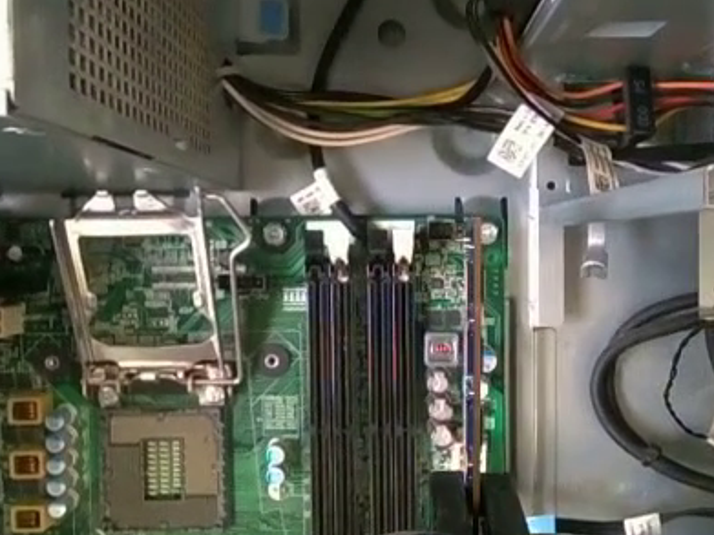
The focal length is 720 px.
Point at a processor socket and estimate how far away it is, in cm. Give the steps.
Pixel: (163, 455)
Endpoints: (105, 470), (221, 470)
Apparent size = 221 - 105 = 116 px
True size ~ 3.9 cm
Distance from the camera = focal length * true size / apparent size = 720 * 3.9 / 116 = 24.2 cm
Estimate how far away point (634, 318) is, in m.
0.261
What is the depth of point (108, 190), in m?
0.216
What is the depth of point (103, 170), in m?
0.173
